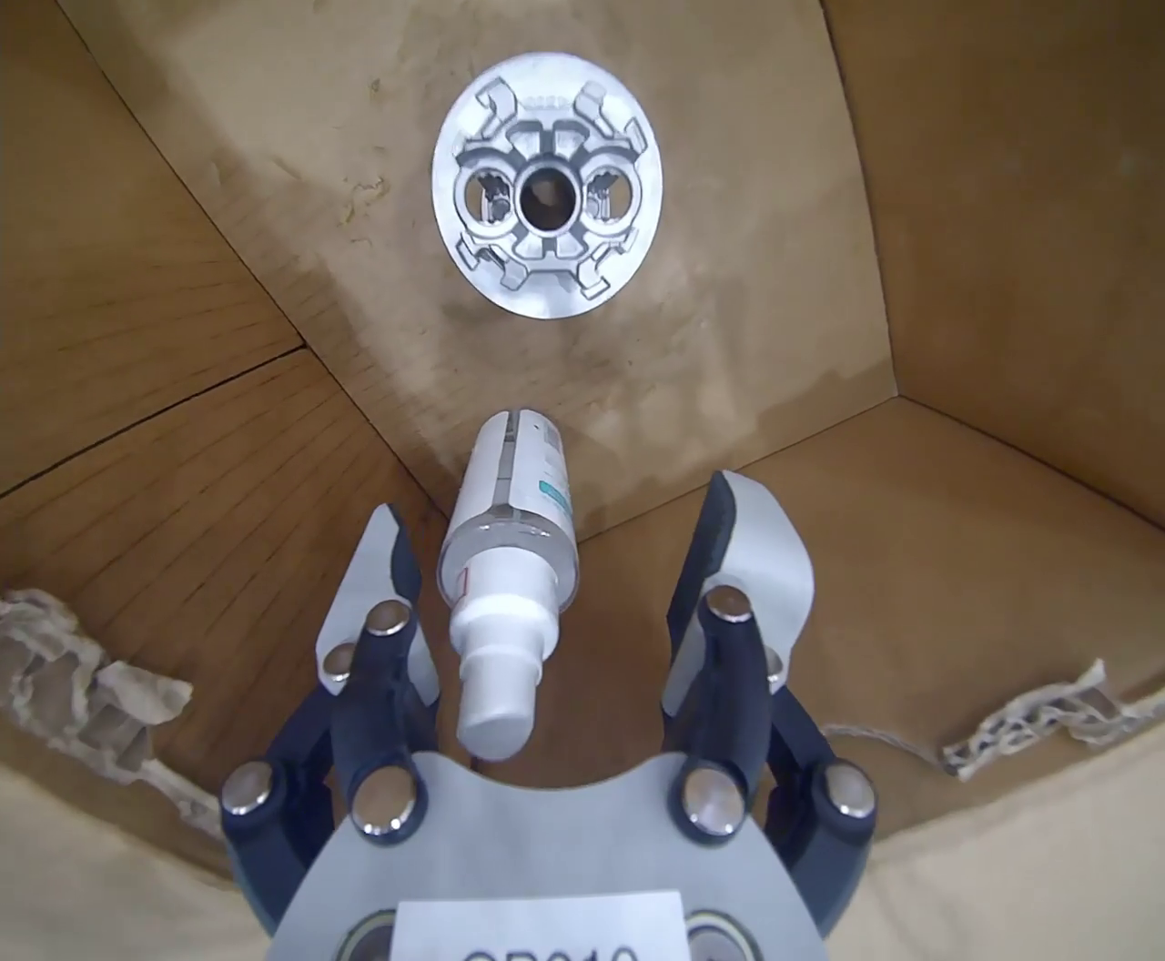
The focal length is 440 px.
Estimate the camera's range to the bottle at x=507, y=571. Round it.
Approx. 10 centimeters

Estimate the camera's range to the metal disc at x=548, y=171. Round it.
Approx. 14 centimeters

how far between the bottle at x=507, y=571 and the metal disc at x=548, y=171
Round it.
Approx. 13 centimeters

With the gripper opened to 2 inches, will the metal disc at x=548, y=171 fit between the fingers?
No

